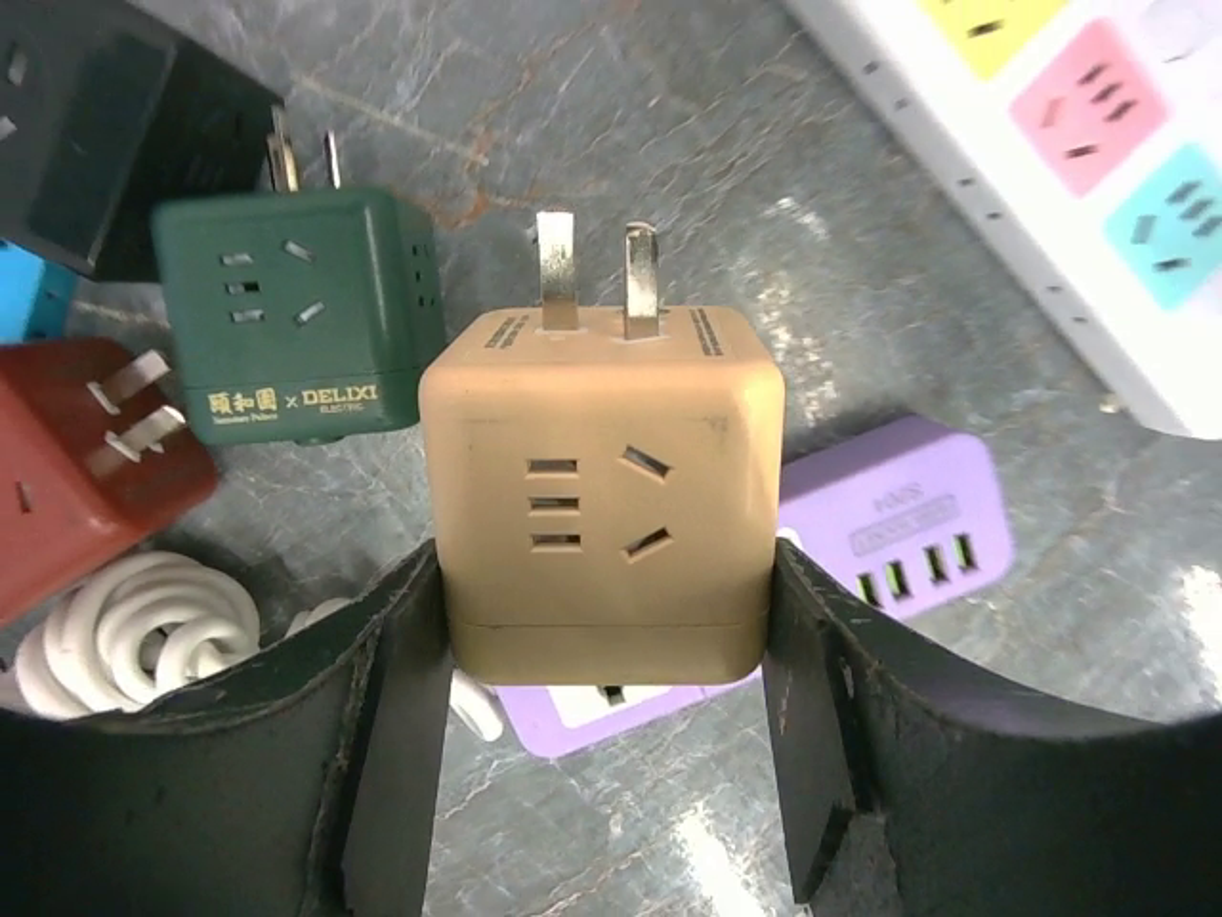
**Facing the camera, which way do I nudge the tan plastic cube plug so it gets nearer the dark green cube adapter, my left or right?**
right

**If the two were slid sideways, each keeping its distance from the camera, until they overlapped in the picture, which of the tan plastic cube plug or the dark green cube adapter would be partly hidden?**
the dark green cube adapter

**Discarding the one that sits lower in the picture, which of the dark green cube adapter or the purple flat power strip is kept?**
the dark green cube adapter

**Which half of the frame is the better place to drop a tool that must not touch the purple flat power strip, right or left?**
left

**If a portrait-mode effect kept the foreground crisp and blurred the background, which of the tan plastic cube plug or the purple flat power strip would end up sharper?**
the tan plastic cube plug

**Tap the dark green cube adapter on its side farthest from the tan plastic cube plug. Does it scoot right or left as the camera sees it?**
right

